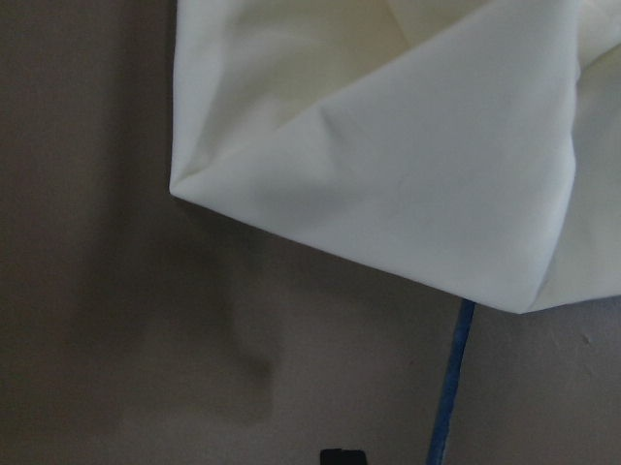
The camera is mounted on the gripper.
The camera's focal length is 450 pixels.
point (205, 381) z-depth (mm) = 173
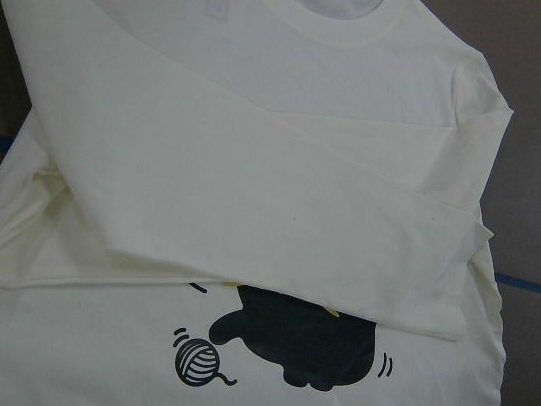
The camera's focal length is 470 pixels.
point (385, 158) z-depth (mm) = 436
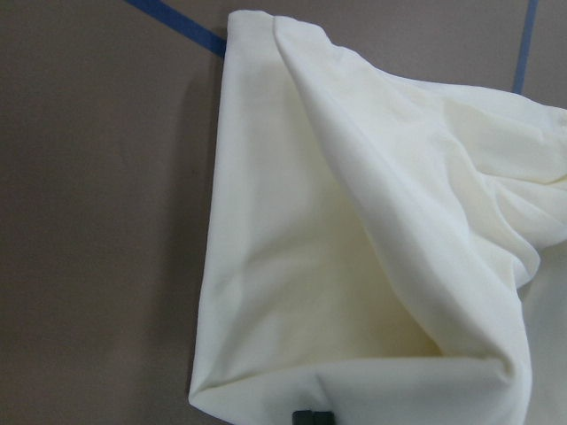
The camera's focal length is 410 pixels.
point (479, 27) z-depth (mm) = 306
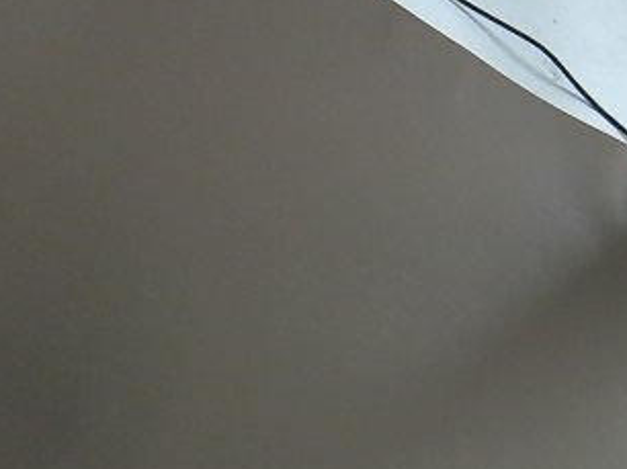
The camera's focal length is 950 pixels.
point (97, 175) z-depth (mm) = 342
